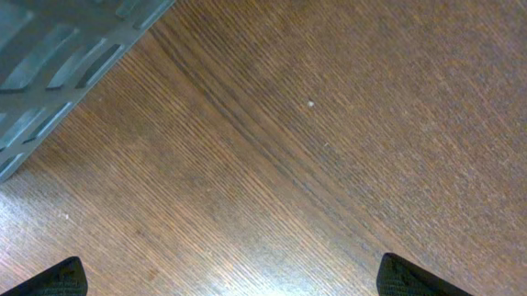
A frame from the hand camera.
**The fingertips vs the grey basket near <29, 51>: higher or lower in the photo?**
In the photo, the fingertips appear lower than the grey basket near <29, 51>.

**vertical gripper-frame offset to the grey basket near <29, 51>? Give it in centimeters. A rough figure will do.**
6 centimetres up in the tool frame.

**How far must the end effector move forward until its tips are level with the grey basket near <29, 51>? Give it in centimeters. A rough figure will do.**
About 2 centimetres along the axis.

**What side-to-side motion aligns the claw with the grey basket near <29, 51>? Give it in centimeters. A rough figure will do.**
Should be 6 centimetres left.

